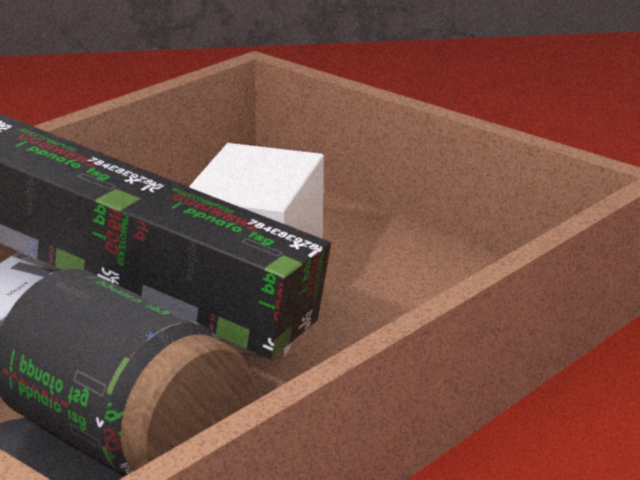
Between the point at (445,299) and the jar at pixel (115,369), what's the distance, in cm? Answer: 14.7
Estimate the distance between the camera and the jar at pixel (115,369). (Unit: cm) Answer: 58.7
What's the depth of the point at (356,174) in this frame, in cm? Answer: 88.7
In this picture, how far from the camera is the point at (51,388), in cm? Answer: 60.6
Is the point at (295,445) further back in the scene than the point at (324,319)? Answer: no
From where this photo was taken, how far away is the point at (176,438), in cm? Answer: 59.3
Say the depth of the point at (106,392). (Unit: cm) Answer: 58.6
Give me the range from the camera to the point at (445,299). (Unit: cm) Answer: 62.9
